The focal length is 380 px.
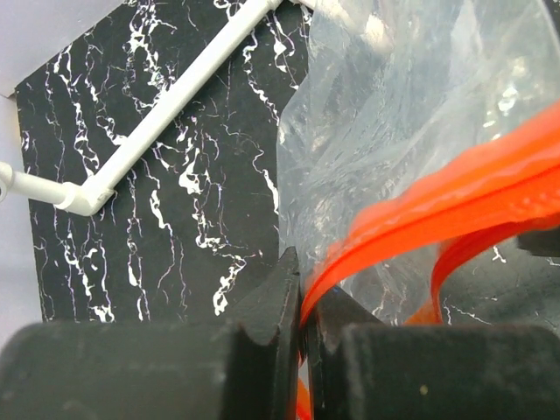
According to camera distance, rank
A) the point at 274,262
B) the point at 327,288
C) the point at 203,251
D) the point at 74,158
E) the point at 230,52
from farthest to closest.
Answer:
1. the point at 74,158
2. the point at 230,52
3. the point at 203,251
4. the point at 274,262
5. the point at 327,288

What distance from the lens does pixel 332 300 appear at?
93 mm

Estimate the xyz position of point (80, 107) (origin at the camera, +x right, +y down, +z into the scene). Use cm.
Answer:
(-29.3, -15.1, 57.6)

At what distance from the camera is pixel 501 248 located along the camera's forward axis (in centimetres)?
29.5

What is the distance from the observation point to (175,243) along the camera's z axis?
0.438 metres

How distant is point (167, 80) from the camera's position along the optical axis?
51.1cm

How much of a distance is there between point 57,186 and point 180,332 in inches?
18.96

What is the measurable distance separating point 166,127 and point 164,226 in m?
0.129

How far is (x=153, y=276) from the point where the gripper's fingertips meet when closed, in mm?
332

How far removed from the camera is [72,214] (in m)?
0.523

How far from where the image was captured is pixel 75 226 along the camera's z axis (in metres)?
0.514

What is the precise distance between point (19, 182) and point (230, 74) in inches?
10.07

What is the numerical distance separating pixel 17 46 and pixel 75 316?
43.6cm

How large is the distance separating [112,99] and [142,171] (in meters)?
0.138

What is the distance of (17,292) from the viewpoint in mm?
522

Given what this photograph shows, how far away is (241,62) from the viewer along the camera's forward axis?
465mm

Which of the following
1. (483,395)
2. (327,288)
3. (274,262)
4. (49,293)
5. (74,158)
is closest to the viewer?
(483,395)

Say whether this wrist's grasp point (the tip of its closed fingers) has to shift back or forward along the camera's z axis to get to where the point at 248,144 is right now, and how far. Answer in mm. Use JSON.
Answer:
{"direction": "forward", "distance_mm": 280}

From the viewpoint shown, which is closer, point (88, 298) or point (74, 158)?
point (88, 298)

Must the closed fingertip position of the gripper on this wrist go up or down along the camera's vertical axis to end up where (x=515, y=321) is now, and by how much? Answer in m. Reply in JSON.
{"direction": "down", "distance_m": 0.068}

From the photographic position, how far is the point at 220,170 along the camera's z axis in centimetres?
43.7

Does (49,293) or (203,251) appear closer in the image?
(203,251)

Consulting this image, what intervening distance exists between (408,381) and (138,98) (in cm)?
56.0

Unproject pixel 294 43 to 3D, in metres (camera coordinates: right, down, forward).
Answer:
(0.017, -0.193, 0.438)

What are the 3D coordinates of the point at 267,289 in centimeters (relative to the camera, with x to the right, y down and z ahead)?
(-0.3, 2.1, 10.3)

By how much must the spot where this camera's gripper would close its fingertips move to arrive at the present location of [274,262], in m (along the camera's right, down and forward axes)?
(-0.014, 0.033, 0.232)

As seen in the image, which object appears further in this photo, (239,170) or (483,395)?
(239,170)
